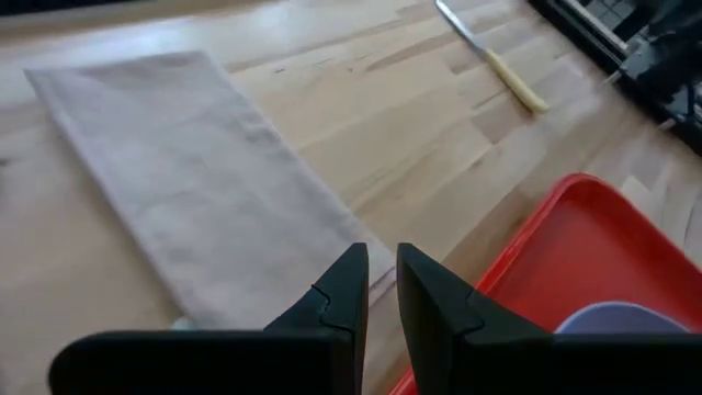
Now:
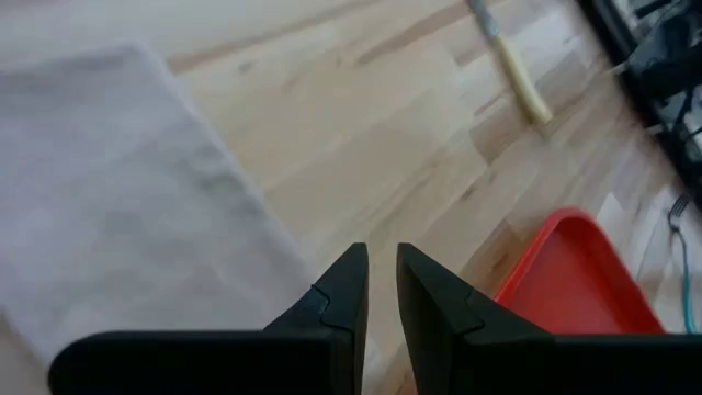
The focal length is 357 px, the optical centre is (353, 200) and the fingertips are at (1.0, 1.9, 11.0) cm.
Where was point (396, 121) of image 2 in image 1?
[403, 109]
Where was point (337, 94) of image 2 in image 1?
[350, 90]
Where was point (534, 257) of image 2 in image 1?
[547, 209]
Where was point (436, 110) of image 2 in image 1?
[437, 102]
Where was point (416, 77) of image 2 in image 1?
[417, 80]
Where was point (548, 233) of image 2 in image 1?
[559, 194]
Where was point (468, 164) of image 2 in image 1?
[474, 142]
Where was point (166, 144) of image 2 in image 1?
[221, 111]
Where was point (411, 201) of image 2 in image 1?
[423, 166]
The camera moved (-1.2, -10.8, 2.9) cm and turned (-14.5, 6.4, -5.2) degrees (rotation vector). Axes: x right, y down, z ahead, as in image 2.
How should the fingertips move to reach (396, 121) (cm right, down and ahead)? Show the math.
Same point in image 1: (403, 109)
Lens distortion: small
With the camera's turn undone = (403, 109) rotated by (14.5, -6.4, 5.2) degrees = (379, 9)
Shift in y = 9 - 121 = -112 px
Pixels from centre = 9 - 200 = -191 px
Depth = (focal length * move down - pixels from centre * move ahead) / shift = (357 * (-10.8) - (-191) * 2.9) / (-112) = (-3855.6 - (-553.9)) / (-112) = -3301.7 / (-112) = 29.5 cm
Right of the camera = (x - centre x) * depth / focal length = (396 - 353) * 29.5 / 357 = 3.6 cm
Down from the camera = (y - centre y) * depth / focal length = (121 - 200) * 29.5 / 357 = -6.5 cm
From the fingertips = (right, down, depth) - fingertips = (3.6, -6.5, 29.5) - (1.0, 1.9, 11.0) = (2.6, -8.4, 18.5) cm
Would the fingertips close on that exact spot? no
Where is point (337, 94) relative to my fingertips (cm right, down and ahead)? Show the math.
Same point in image 1: (350, 90)
Lens distortion: small
With the camera's turn undone = (350, 90) rotated by (14.5, -6.4, 5.2) degrees = (323, -23)
Shift in y = -23 - 94 = -117 px
Pixels from centre = -23 - 200 = -223 px
Depth = (focal length * move down - pixels from centre * move ahead) / shift = (357 * (-10.8) - (-223) * 2.9) / (-117) = (-3855.6 - (-646.7)) / (-117) = -3208.9 / (-117) = 27.4 cm
Right of the camera = (x - centre x) * depth / focal length = (337 - 353) * 27.4 / 357 = -1.2 cm
Down from the camera = (y - centre y) * depth / focal length = (94 - 200) * 27.4 / 357 = -8.1 cm
From the fingertips = (right, down, depth) - fingertips = (-1.2, -8.1, 27.4) - (1.0, 1.9, 11.0) = (-2.2, -10.0, 16.4) cm
Would the fingertips close on that exact spot? no
